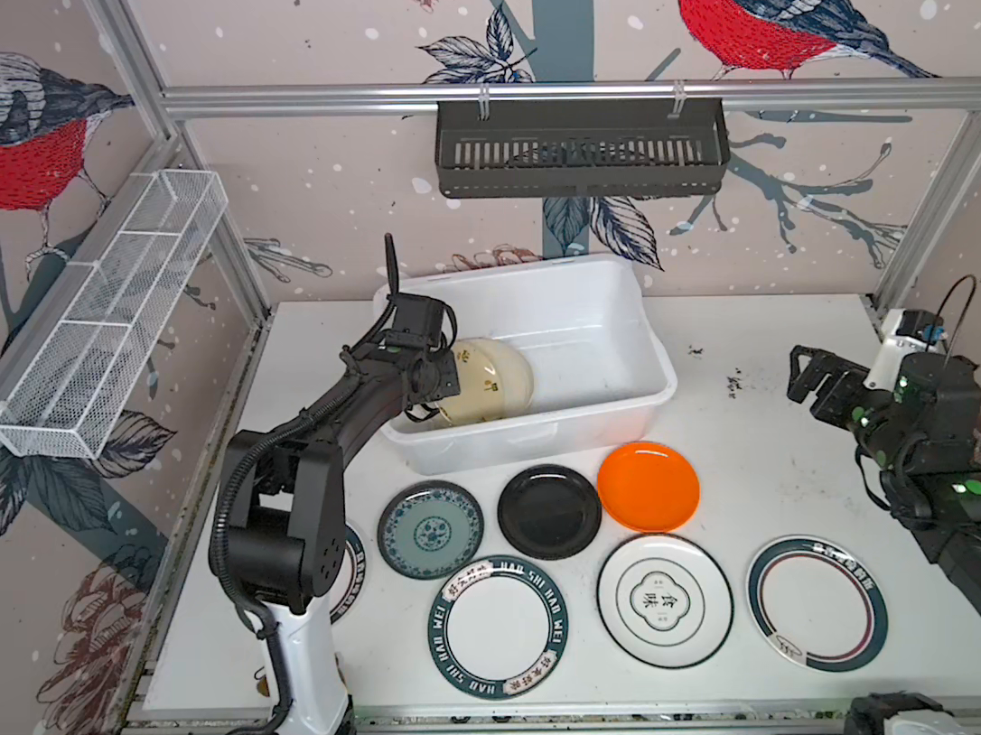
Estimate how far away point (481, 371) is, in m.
1.098
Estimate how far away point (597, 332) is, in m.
1.194
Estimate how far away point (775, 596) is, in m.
0.877
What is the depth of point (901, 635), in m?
0.844
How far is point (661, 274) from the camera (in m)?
1.258
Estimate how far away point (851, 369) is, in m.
0.686
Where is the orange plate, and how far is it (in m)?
(646, 485), 0.978 m
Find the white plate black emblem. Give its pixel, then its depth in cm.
(664, 600), 87.5 cm
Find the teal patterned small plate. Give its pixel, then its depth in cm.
(449, 545), 92.8 cm
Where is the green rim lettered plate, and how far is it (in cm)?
(499, 616), 86.0 cm
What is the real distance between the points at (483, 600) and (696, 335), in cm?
62.0
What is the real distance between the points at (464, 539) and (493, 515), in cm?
5.4
